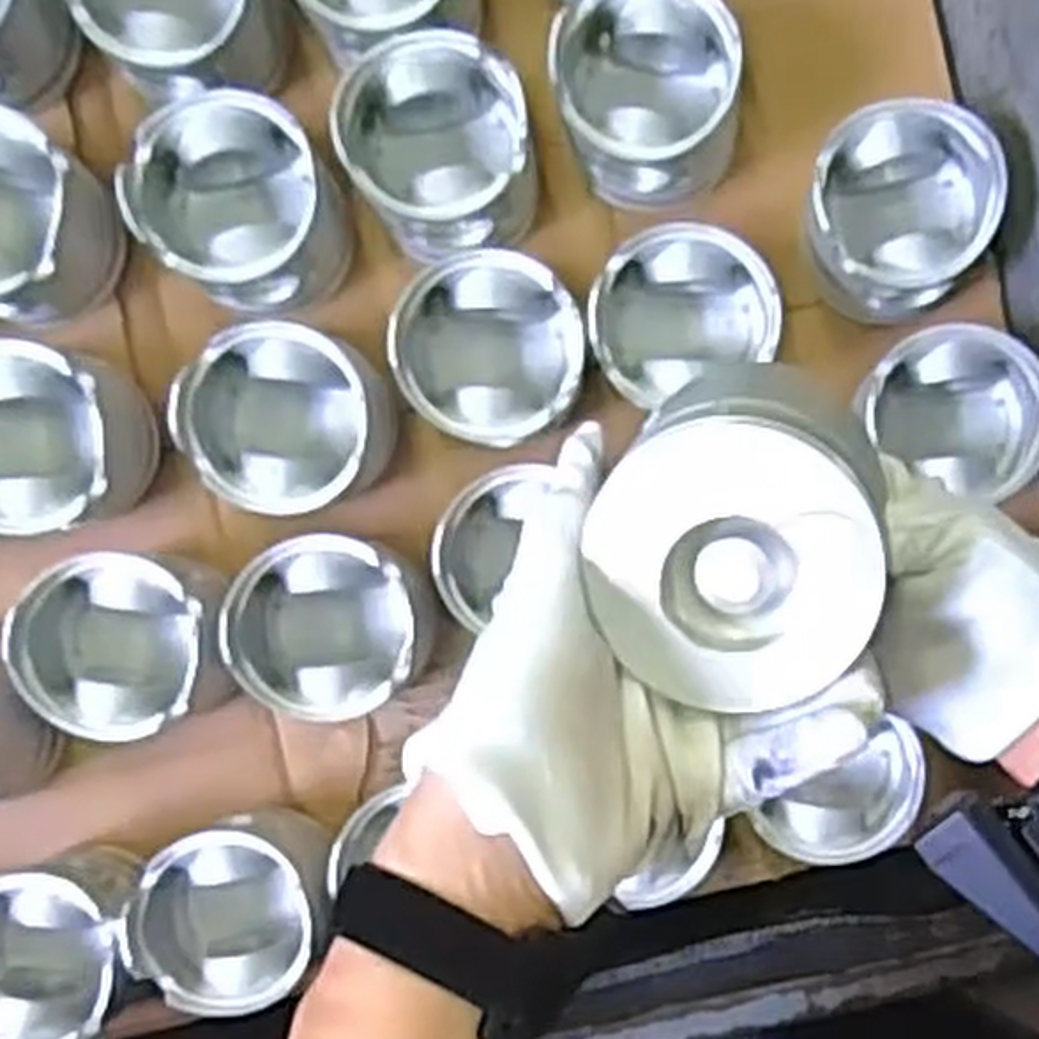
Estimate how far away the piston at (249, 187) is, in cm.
68.3
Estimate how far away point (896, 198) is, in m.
0.646
